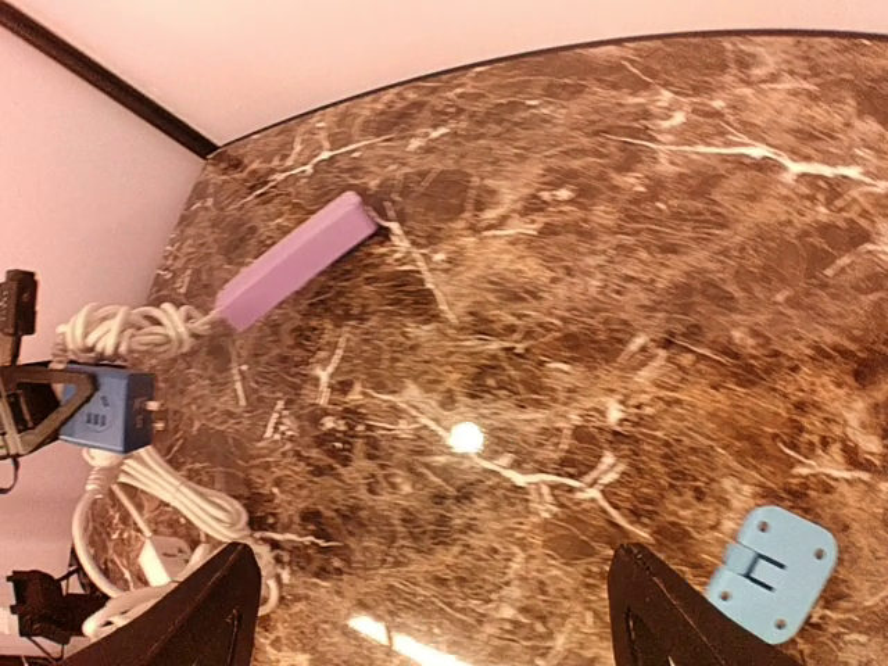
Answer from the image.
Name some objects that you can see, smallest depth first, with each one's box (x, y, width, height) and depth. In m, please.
1. light blue plastic block: [706, 506, 132, 138], 0.175 m
2. white coiled cable: [56, 302, 162, 60], 0.307 m
3. white coiled cable: [72, 447, 208, 193], 0.356 m
4. purple rectangular block: [215, 191, 162, 141], 0.395 m

